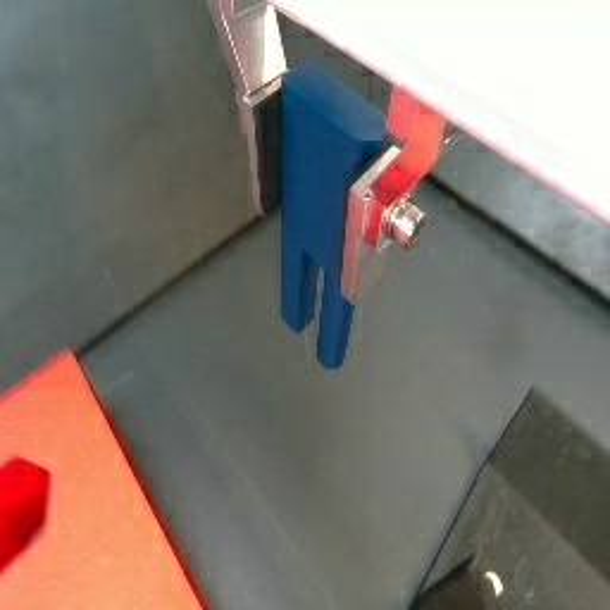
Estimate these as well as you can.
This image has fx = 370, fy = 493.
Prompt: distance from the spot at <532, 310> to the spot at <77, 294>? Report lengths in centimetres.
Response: 31.3 cm

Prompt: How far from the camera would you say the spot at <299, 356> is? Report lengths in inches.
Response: 9.7 in

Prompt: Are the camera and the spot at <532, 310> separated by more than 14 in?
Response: nope

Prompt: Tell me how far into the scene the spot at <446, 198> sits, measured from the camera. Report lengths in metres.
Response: 0.329 m

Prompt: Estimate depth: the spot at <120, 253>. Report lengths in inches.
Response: 9.6 in

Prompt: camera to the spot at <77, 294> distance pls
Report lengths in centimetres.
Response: 23.0 cm

